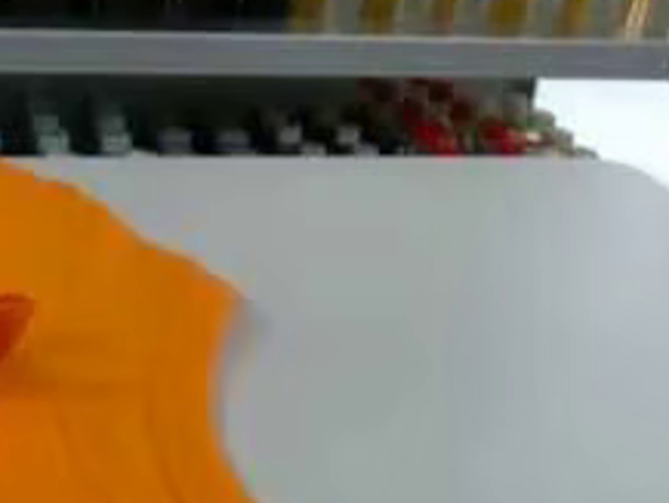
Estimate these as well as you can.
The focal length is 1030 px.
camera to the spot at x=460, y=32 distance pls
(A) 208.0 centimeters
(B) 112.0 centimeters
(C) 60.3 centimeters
(B) 112.0 centimeters
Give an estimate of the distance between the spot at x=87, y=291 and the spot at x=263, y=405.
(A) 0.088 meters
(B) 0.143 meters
(A) 0.088 meters
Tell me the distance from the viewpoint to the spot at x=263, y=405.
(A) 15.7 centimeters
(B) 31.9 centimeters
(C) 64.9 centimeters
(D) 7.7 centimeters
(B) 31.9 centimeters
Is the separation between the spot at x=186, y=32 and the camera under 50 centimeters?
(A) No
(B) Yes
(A) No
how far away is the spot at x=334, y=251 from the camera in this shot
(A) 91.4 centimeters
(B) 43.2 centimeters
(B) 43.2 centimeters
